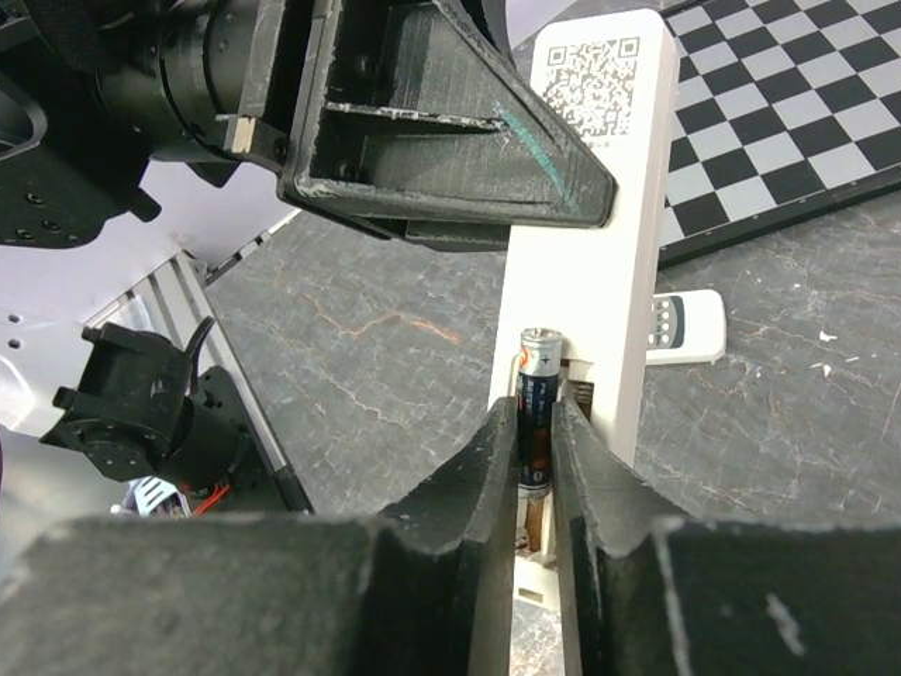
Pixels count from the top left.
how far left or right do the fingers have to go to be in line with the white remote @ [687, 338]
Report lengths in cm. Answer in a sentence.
Compared with the fingertips, the white remote @ [687, 338] sits off to the side by 10.2 centimeters to the right.
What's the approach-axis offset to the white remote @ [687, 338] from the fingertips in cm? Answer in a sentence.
The gripper's remaining advance to be level with the white remote @ [687, 338] is 18.4 centimeters.
